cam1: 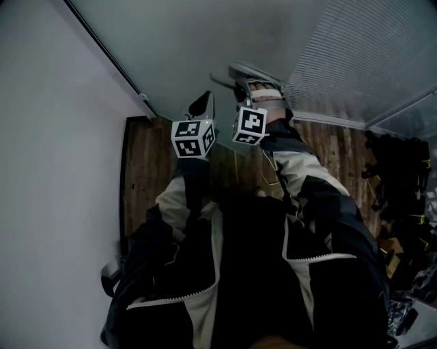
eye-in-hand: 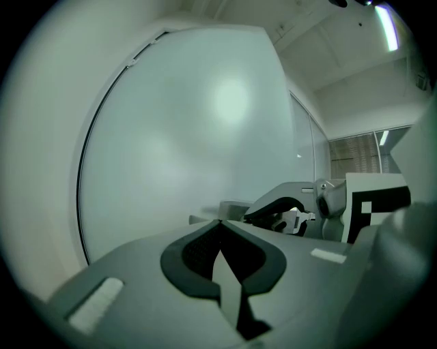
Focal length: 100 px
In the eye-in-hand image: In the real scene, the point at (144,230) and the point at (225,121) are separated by twenty-nine inches, point to point.
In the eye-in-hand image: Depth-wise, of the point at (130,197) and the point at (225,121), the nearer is the point at (130,197).
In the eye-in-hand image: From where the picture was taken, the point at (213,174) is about twenty-two inches away.
